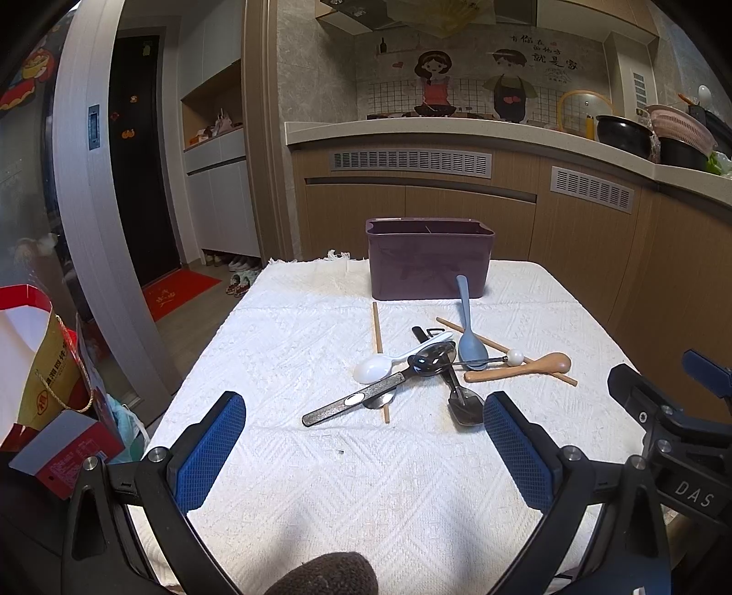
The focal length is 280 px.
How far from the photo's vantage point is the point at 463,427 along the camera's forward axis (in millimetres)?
230

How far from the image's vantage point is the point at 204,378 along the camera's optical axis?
11.46 inches

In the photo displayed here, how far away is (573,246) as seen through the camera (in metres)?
0.69

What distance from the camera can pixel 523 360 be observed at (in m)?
0.29

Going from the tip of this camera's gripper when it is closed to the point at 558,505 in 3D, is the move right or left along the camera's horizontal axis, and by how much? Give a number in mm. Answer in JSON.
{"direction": "right", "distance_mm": 47}

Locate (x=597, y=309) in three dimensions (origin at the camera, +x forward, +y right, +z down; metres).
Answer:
(0.730, 0.805, -0.007)

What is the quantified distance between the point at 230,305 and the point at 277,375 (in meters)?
1.36

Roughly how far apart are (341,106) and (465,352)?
146.6 centimetres

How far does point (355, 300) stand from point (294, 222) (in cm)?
89.6

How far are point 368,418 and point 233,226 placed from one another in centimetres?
183.0

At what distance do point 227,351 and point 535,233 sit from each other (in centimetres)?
88.1

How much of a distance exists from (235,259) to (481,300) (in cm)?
192.7

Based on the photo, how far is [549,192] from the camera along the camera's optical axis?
663 millimetres

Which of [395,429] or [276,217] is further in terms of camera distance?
[276,217]

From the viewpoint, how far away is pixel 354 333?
1.180 ft

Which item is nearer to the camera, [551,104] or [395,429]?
[395,429]

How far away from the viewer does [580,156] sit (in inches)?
21.65

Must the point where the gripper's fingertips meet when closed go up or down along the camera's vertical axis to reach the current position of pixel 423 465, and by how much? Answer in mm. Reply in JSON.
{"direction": "down", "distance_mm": 90}

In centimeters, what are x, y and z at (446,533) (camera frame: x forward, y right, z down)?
(14.8, 5.8, 15.8)

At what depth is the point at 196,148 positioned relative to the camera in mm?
1512

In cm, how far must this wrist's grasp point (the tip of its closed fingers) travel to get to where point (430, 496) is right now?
12.6

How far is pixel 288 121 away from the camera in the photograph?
3.131 ft

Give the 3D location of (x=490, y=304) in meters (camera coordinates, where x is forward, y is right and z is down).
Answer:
(0.404, 0.194, -0.011)

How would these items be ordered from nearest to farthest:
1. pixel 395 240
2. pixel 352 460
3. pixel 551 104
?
pixel 352 460 → pixel 395 240 → pixel 551 104

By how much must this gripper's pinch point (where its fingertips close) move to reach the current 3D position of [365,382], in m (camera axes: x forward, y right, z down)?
(0.154, 0.001, 0.039)

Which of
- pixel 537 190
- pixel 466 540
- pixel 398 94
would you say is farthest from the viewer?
pixel 398 94

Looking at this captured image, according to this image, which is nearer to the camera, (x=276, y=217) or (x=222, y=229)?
(x=276, y=217)
